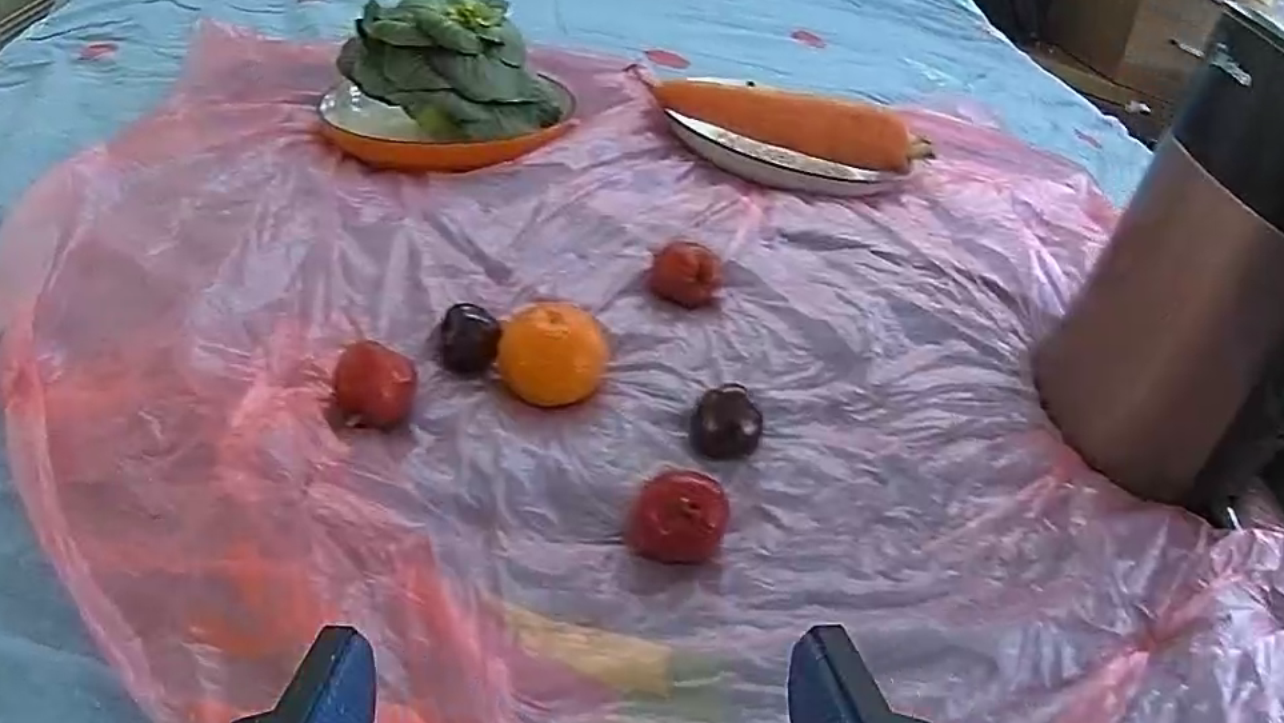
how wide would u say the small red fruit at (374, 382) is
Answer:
1.3 in
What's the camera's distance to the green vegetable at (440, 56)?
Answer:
18.2 in
